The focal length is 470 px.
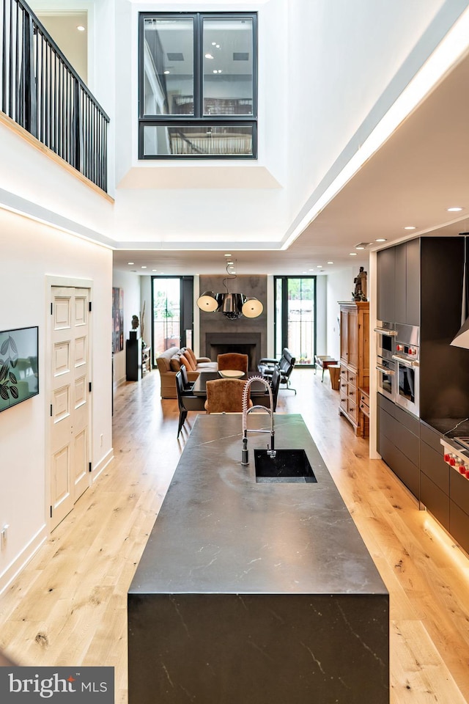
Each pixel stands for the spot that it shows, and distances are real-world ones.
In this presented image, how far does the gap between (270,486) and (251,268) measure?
717 centimetres

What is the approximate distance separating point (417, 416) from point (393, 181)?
8.68 ft

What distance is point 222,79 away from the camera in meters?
5.77

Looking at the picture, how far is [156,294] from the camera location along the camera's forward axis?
1384 centimetres

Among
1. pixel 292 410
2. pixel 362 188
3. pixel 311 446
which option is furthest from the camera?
pixel 292 410

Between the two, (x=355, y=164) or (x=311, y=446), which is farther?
(x=311, y=446)

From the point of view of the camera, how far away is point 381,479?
519 centimetres

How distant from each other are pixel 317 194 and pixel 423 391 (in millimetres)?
2184

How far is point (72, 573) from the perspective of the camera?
3311 millimetres

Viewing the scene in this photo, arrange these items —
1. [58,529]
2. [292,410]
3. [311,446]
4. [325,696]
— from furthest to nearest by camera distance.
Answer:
1. [292,410]
2. [58,529]
3. [311,446]
4. [325,696]

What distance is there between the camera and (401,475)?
194 inches

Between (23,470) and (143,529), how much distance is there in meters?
1.14

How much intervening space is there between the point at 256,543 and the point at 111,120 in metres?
5.20

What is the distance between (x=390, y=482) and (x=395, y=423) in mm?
633

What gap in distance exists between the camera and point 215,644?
5.52ft

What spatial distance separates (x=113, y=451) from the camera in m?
6.06

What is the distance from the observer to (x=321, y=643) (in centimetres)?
167

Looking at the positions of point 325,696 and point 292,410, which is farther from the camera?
point 292,410

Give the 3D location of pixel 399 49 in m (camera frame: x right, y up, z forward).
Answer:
(0.62, 1.13, 1.77)

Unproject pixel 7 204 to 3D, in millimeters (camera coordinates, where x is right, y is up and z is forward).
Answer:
(-1379, 898, 2881)

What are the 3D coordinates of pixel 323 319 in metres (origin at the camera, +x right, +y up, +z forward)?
(2.67, 0.98, 14.20)

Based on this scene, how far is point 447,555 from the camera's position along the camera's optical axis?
3.56 metres

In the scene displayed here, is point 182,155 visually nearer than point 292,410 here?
Yes
